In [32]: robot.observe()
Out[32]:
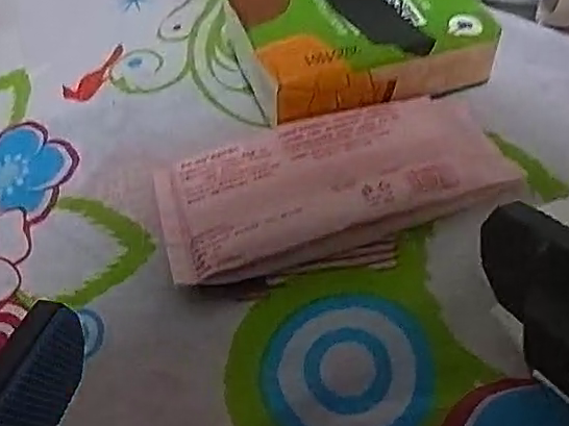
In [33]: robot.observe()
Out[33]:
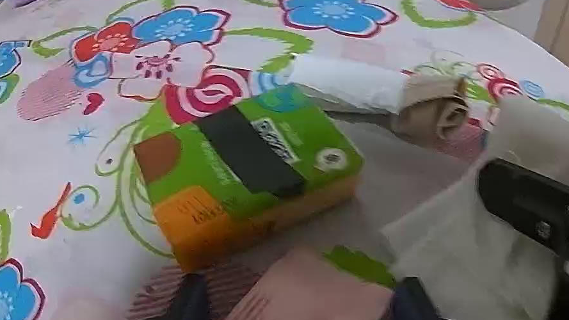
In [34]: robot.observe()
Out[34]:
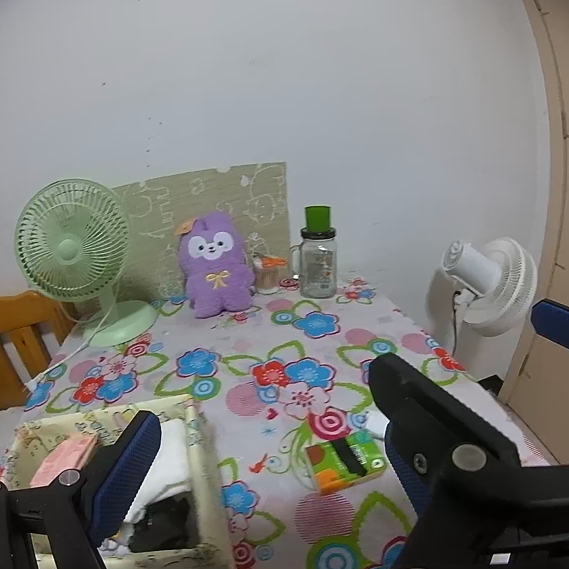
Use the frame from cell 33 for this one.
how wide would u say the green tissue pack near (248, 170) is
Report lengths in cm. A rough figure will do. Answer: Looks like 7 centimetres.
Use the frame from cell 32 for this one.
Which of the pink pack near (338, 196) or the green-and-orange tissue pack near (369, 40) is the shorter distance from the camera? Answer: The pink pack, I think.
